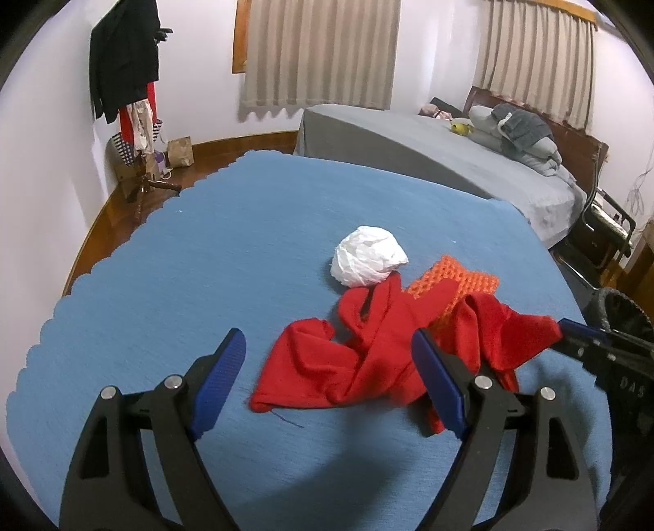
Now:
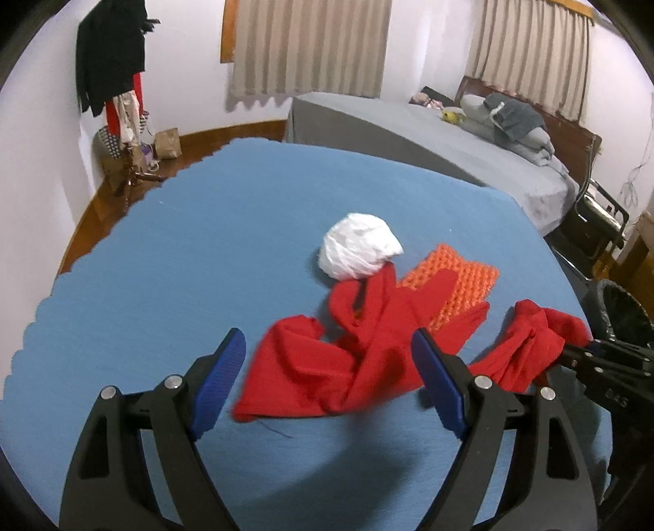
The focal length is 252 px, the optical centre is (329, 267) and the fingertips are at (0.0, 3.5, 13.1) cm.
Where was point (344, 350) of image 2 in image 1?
[350, 349]
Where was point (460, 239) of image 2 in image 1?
[463, 250]
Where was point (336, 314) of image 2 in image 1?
[344, 317]
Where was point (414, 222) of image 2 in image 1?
[420, 234]
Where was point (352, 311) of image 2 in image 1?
[359, 315]
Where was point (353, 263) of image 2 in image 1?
[362, 271]
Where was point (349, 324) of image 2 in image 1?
[355, 326]
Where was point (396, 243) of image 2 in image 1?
[402, 253]
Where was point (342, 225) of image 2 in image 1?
[352, 236]
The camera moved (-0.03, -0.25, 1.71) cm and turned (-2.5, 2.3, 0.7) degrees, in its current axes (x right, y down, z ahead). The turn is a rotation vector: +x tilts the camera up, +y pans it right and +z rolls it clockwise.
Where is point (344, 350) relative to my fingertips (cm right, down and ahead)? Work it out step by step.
Same point in image 1: (350, 349)
Lens distortion: small
With the camera's turn undone = (350, 349) rotated by (2.5, -2.3, -0.7) degrees = (341, 337)
Shift in y = 337 - 350 = -13 px
Pixels from centre = 337 - 267 = 70 px
Depth = (focal length * move down - pixels from centre * move ahead) / shift = (252 * (-0.25) - 70 * 1.71) / (-13) = (-63 - 119.7) / (-13) = -182.7 / (-13) = 14.1 cm
Right of the camera ≈ 0.9 cm
Down from the camera ≈ 4.8 cm
From the fingertips = (right, down, depth) - fingertips = (0.9, 4.8, 14.1) - (0.0, 3.5, 13.1) = (0.9, 1.3, 1.0) cm
Between the fingers? maybe
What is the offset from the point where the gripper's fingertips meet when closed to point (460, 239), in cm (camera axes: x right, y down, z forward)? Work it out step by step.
Same point in image 1: (463, 250)
Lens distortion: too large to triangulate
Estimated depth ≈ 25.9 cm
Right of the camera ≈ 15.0 cm
Down from the camera ≈ -3.2 cm
From the fingertips = (right, down, depth) - fingertips = (15.0, -3.2, 25.9) - (0.0, 3.5, 13.1) = (15.0, -6.7, 12.8) cm
Between the fingers? no
